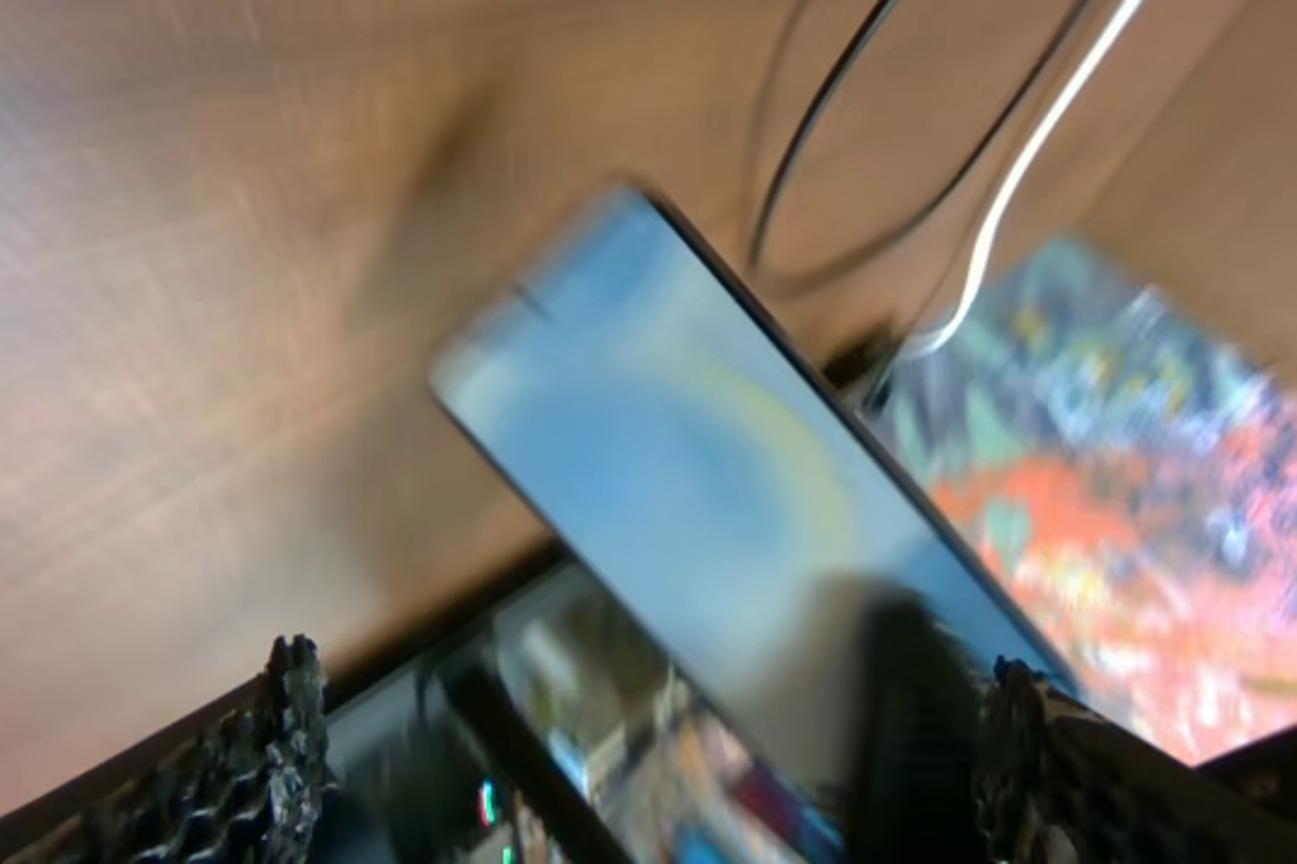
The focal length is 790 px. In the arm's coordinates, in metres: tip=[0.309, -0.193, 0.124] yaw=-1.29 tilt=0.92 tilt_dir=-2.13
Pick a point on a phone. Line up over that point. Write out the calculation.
Phone: pixel (630, 390)
Going straight down, the gripper lands at: (169, 108)
Offset right in the picture ~ 0.045 m
Offset up in the picture ~ -0.051 m
Picture right, in the arm's axes = (cos(yaw), sin(yaw)) = (cos(-1.29), sin(-1.29)) = (0.277, -0.961)
Picture up, in the arm's axes = (-sin(yaw), cos(yaw)) = (0.961, 0.277)
Move = offset right * picture right + offset up * picture up = 0.045 * (0.277, -0.961) + (-0.051) * (0.961, 0.277) = (-0.037, -0.057) m
Target = tip + move = (0.309, -0.193) + (-0.037, -0.057) = (0.272, -0.250) m
Length of the move = sqrt((-0.037)**2 + (-0.057)**2) = 0.068 m
Lined up before the move (within 0.02 m)? 0.068 >= 0.02, so no
